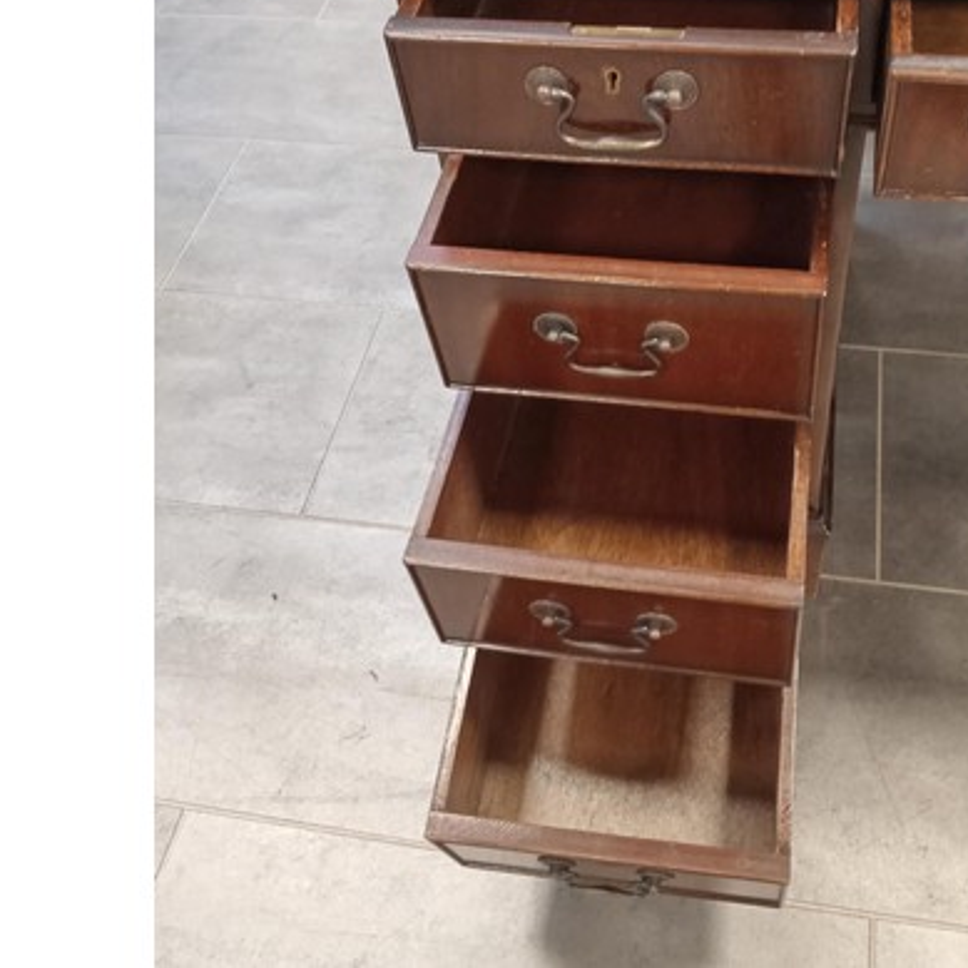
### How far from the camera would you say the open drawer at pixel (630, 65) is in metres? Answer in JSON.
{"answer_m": 1.07}

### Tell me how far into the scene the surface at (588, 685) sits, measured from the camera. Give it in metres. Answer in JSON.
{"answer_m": 1.40}

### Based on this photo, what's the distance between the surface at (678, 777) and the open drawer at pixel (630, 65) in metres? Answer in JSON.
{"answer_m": 0.58}

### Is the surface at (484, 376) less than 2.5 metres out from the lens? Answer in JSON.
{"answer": true}

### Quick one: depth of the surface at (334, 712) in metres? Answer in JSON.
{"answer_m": 1.53}

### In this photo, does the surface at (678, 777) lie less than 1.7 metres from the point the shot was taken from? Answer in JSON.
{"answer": true}

